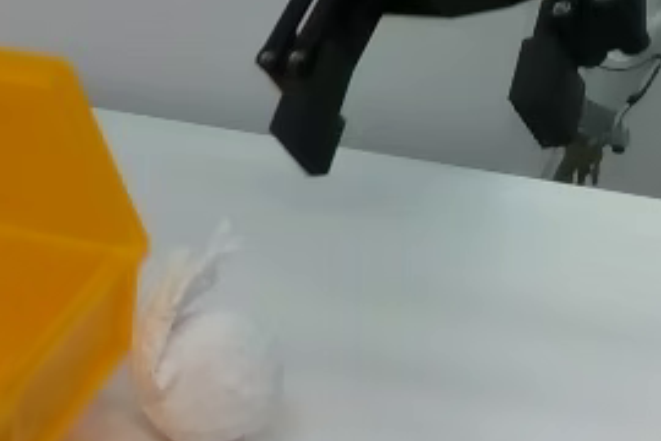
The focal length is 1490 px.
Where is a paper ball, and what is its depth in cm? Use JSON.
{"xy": [204, 368], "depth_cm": 49.2}
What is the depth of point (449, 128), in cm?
88.3
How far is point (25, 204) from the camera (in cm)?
51.0
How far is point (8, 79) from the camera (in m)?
0.503
